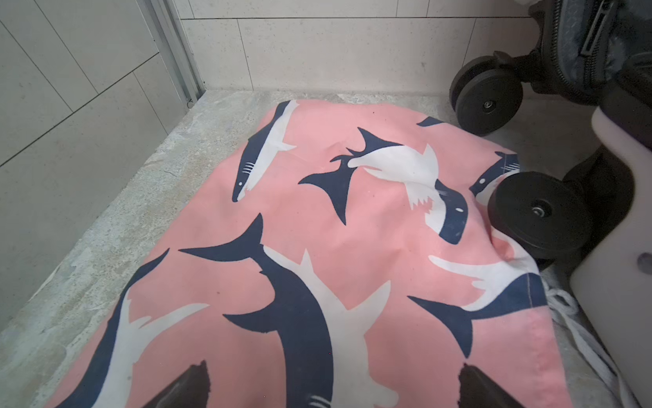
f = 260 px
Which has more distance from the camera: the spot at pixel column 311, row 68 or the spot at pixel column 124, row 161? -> The spot at pixel column 311, row 68
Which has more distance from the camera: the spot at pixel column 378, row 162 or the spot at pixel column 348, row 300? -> The spot at pixel column 378, row 162
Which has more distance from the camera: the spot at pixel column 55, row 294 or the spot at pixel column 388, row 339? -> The spot at pixel column 55, row 294
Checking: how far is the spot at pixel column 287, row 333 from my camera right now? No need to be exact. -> 14 cm
